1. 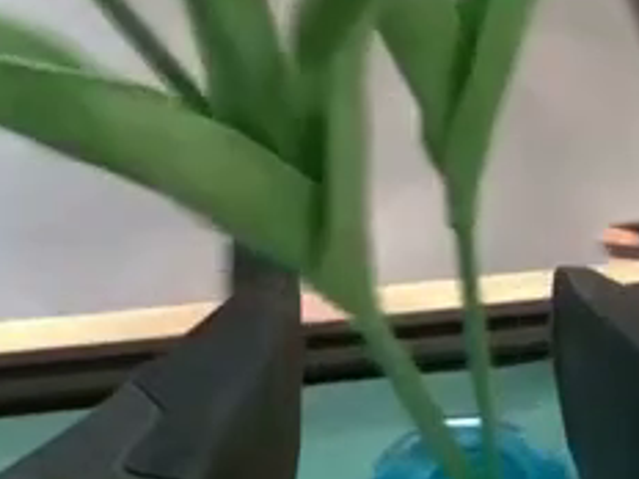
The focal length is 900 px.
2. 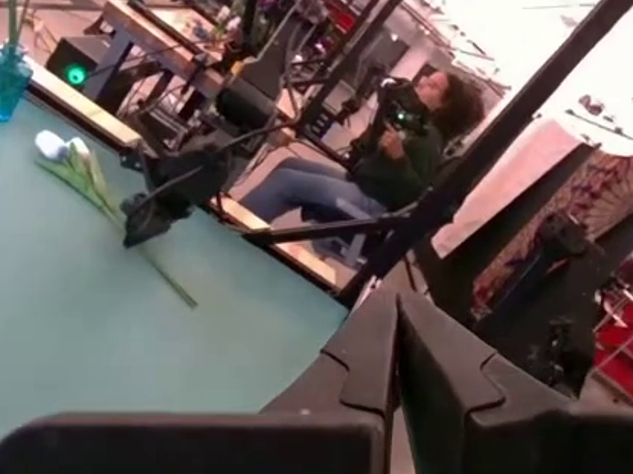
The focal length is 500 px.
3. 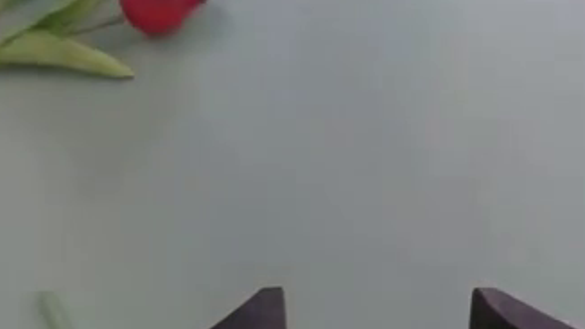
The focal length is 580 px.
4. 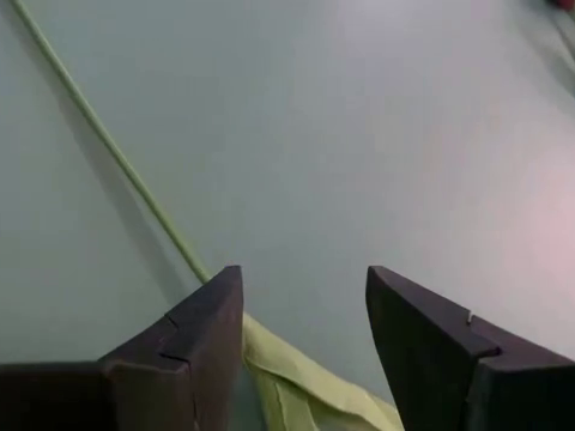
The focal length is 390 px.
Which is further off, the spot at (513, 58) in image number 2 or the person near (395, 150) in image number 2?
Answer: spot at (513, 58) in image number 2
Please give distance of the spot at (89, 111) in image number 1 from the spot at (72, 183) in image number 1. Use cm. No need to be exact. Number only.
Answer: 143
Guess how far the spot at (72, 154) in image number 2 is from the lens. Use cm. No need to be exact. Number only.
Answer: 75
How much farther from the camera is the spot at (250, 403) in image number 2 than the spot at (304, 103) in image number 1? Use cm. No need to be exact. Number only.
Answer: 43
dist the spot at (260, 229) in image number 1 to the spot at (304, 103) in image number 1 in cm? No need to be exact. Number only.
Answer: 3
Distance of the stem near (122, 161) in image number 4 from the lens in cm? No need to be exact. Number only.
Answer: 15
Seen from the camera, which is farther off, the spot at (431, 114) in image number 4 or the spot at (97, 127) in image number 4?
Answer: spot at (431, 114) in image number 4
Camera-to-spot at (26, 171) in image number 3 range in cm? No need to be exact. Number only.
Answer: 32
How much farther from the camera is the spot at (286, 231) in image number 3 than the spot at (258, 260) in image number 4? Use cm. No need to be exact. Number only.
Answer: 10
